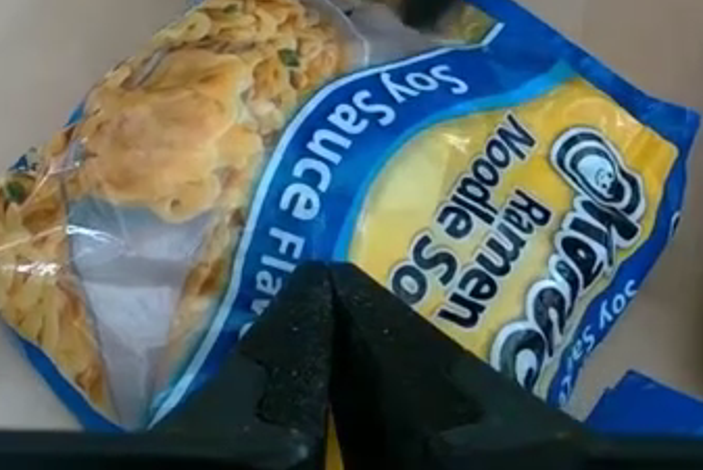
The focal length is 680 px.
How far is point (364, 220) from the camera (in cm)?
11.8
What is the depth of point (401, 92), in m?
0.130
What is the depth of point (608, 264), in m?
0.130
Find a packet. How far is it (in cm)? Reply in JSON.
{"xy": [449, 157], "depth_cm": 12.6}
